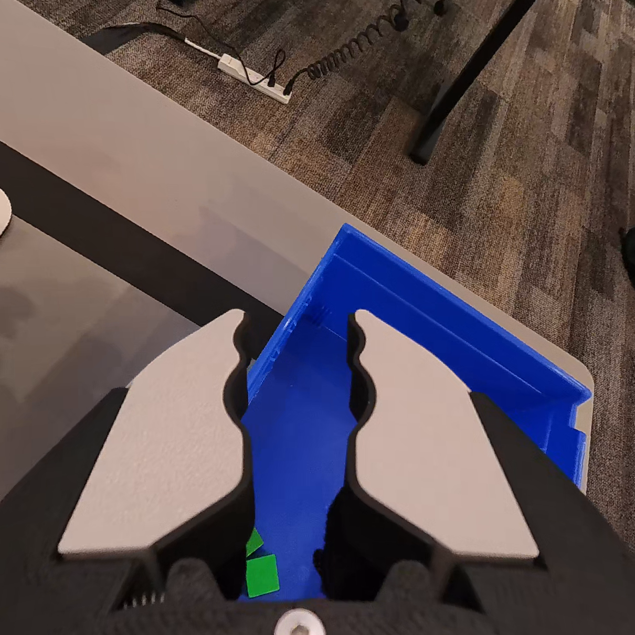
- the depth at point (185, 593)?
[A] 35 mm
[B] 53 mm
- B
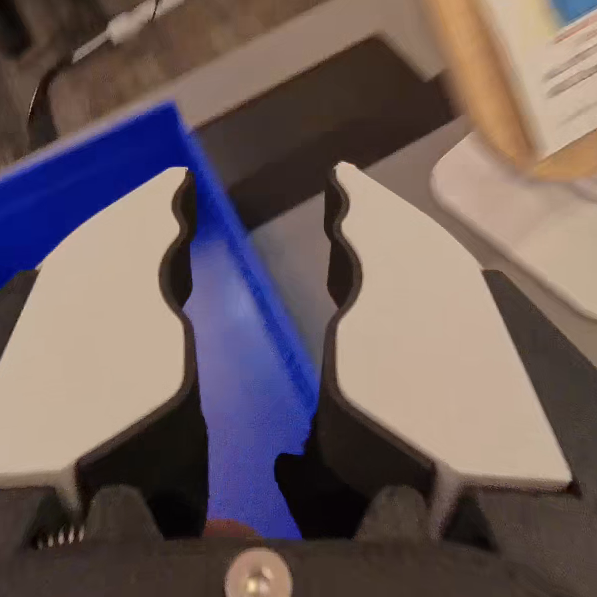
- the depth at point (40, 482)?
[A] 38 mm
[B] 63 mm
- B
